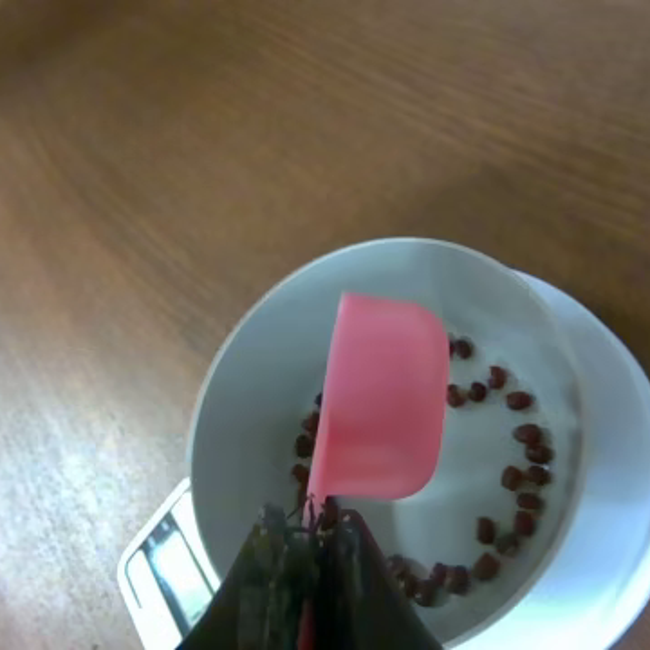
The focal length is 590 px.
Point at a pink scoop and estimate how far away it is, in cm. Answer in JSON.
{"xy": [385, 387], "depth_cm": 10.5}
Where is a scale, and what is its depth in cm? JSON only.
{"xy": [585, 602], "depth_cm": 16.4}
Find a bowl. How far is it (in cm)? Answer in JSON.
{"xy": [264, 378], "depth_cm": 20.9}
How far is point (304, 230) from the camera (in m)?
0.326
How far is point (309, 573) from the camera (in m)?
0.076
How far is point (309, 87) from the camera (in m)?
0.376
